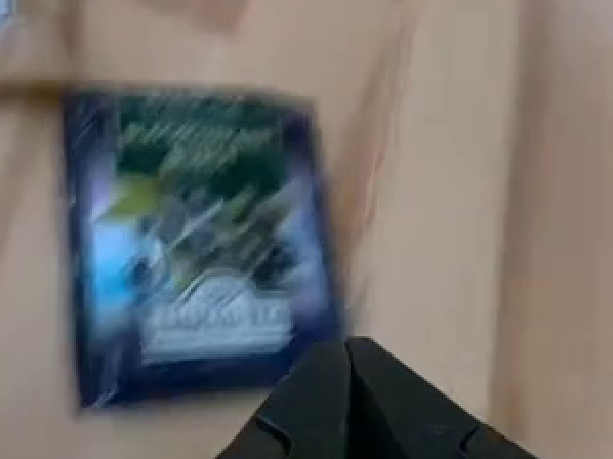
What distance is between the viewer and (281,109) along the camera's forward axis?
172 millimetres

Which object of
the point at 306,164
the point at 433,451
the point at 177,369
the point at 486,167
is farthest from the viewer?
the point at 486,167

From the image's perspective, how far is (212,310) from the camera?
14.6 cm

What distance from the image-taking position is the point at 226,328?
0.15 m

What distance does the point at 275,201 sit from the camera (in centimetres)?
16.2

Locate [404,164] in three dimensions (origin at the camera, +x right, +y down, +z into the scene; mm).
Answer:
(27, -17, 184)

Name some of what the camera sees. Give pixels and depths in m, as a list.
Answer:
- navy sachet (203,240): 0.151 m

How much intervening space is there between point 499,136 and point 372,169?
46 mm

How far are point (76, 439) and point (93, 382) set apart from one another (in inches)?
0.47

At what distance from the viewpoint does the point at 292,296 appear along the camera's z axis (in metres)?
0.16

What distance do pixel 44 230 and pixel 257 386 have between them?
5.8 cm

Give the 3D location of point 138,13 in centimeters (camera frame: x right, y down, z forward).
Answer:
(-4.3, -5.4, 16.9)

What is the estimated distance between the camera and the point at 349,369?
0.09 m

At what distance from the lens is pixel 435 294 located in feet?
0.57

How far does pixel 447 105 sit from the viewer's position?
0.20 metres

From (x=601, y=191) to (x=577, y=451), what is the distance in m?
0.08

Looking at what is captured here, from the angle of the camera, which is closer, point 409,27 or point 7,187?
point 7,187

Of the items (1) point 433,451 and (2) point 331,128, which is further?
(2) point 331,128
